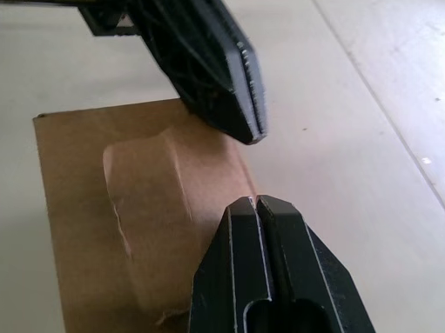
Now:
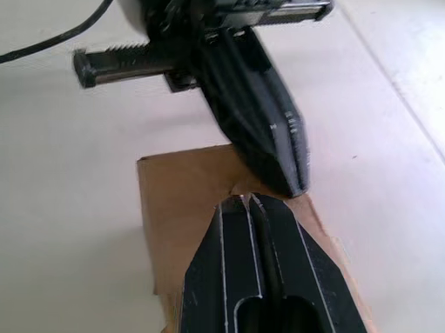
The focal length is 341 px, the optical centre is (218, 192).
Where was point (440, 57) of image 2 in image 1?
[395, 29]
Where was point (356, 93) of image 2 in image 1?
[310, 61]
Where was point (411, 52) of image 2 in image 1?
[367, 22]
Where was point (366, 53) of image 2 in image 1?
[321, 20]
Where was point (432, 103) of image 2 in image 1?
[387, 74]
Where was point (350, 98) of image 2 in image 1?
[303, 66]
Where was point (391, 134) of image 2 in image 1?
[345, 105]
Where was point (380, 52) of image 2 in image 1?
[335, 20]
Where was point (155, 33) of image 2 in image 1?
out of view
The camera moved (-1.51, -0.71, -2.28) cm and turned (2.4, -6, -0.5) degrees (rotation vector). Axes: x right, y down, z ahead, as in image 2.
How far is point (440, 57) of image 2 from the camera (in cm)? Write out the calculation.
Match in image 1: (395, 29)
Lens distortion: too large to triangulate
Estimated depth ~ 30.1 cm
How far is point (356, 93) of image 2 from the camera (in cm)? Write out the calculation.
Match in image 1: (310, 61)
Lens distortion: small
With the camera's turn undone = (310, 61) rotated by (-2.4, 6, 0.5) degrees = (349, 74)
Shift in y = 74 - 93 = -19 px
Pixels from centre = 74 - 192 = -118 px
Depth = (focal length * move down - pixels from centre * move ahead) / shift = (341 * (-0.71) - (-118) * (-2.28)) / (-19) = (-242.11 - 269.04) / (-19) = -511.15 / (-19) = 26.9 cm
